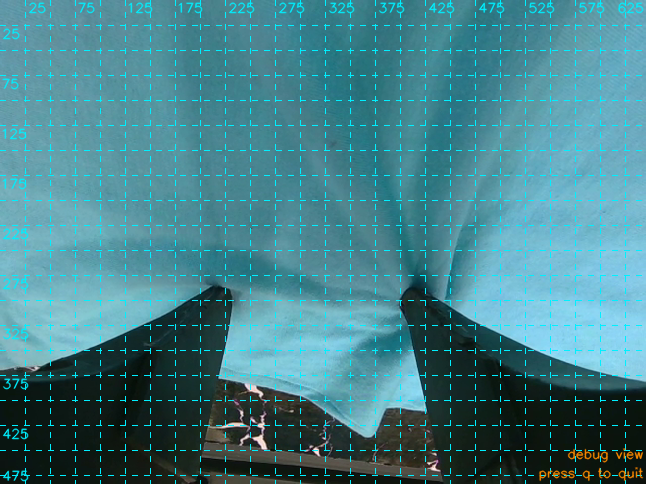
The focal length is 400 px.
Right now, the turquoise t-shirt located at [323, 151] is 5.8 cm from the gripper tips.
